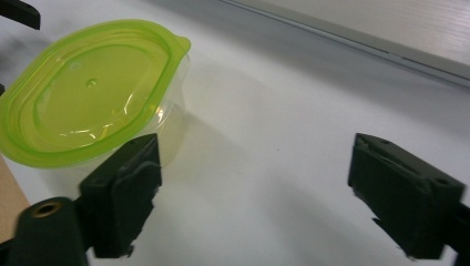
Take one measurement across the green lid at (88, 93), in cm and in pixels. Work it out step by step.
Physical span ≈ 10.7 cm
Opposite edges: (20, 162), (158, 24)
Span in pixels = √((158 − 20)² + (162 − 24)²) = 195 px
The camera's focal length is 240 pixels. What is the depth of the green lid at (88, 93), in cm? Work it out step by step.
Depth = focal length × physical span ÷ span in pixels = 240 × 10.7 ÷ 195 = 13.2 cm
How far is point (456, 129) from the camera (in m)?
0.147
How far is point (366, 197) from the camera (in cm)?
8.5
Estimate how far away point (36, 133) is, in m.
0.129
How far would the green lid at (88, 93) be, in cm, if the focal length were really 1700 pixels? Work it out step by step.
Depth = focal length × physical span ÷ span in pixels = 1700 × 10.7 ÷ 195 = 93.3 cm
